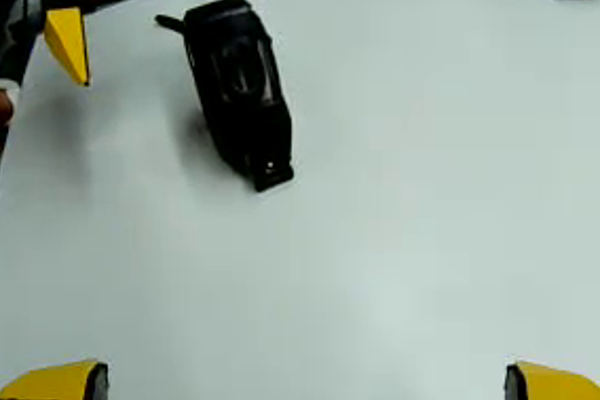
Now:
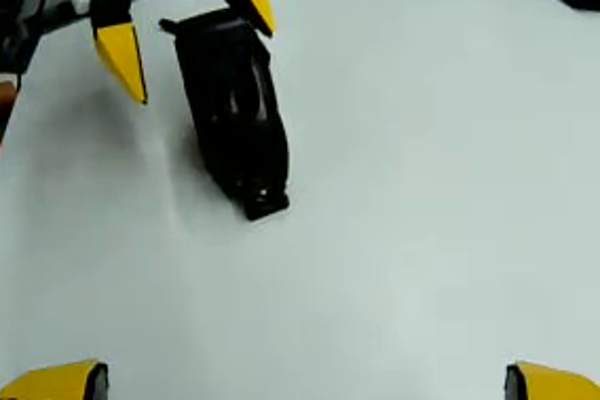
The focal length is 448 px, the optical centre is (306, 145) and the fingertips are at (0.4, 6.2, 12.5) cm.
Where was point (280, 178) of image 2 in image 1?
[285, 152]
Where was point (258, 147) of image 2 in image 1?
[264, 126]
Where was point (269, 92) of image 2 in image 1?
[273, 72]
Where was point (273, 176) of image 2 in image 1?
[279, 151]
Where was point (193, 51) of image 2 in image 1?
[199, 41]
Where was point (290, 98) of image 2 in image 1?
[287, 83]
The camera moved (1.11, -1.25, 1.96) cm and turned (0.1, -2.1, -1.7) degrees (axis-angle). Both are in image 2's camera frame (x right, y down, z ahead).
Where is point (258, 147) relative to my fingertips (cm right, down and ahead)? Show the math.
Match in image 1: (264, 126)
Lens distortion: small
With the camera's turn undone = (264, 126) rotated by (-0.1, 2.1, 1.7) degrees = (281, 126)
Parallax in x = 281 - 258 = 23 px
Pixels from centre = 281 - 306 = -25 px
Depth = (focal length * move right - pixels from centre * move ahead) / parallax = (448 * 1.11 - (-25) * 1.96) / 23 = (497.28 - (-49)) / 23 = 546.28 / 23 = 23.8 cm
Right of the camera = (x - centre x) * depth / focal length = (258 - 306) * 23.8 / 448 = -2.6 cm
Down from the camera = (y - centre y) * depth / focal length = (147 - 145) * 23.8 / 448 = 0.1 cm
Offset = (right, down, depth) - fingertips = (-2.6, 0.1, 23.8) - (0.4, 6.2, 12.5) = (-3.0, -6.1, 11.3) cm
Between the fingers? no
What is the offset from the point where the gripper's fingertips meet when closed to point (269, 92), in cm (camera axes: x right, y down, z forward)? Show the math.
Match in image 1: (273, 72)
Lens distortion: small
With the camera's turn undone = (273, 72) rotated by (-0.1, 2.1, 1.7) degrees = (292, 72)
Parallax in x = 292 - 269 = 23 px
Pixels from centre = 292 - 306 = -14 px
Depth = (focal length * move right - pixels from centre * move ahead) / parallax = (448 * 1.11 - (-14) * 1.96) / 23 = (497.28 - (-27.44)) / 23 = 524.72 / 23 = 22.8 cm
Right of the camera = (x - centre x) * depth / focal length = (269 - 306) * 22.8 / 448 = -1.9 cm
Down from the camera = (y - centre y) * depth / focal length = (92 - 145) * 22.8 / 448 = -2.7 cm
Offset = (right, down, depth) - fingertips = (-1.9, -2.7, 22.8) - (0.4, 6.2, 12.5) = (-2.3, -8.9, 10.3) cm
Between the fingers? no
